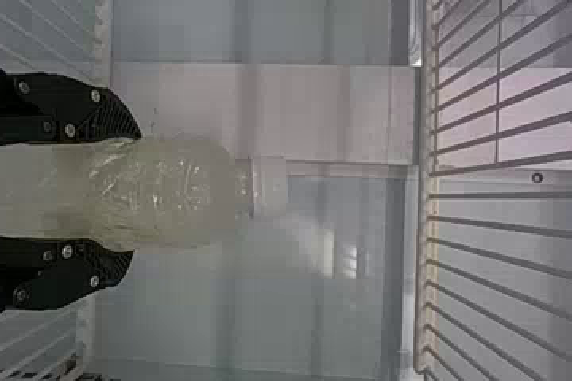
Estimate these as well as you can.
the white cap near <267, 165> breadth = 0.6 inches.
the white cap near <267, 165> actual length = 1.1 inches.
